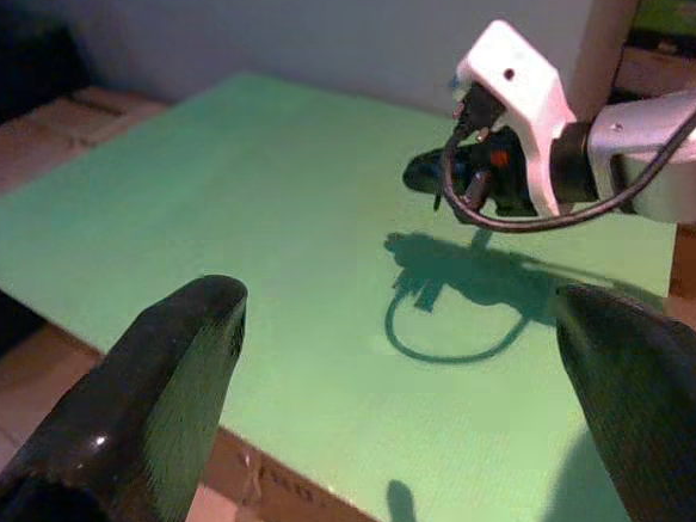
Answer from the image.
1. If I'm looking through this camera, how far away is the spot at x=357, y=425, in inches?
~12.2 in.
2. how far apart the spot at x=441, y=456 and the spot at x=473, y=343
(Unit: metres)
~0.089 m.
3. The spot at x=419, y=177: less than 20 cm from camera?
No.
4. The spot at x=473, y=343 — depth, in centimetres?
~35.0 cm.
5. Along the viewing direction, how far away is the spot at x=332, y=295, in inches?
~15.3 in.
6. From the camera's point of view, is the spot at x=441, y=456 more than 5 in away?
Yes.
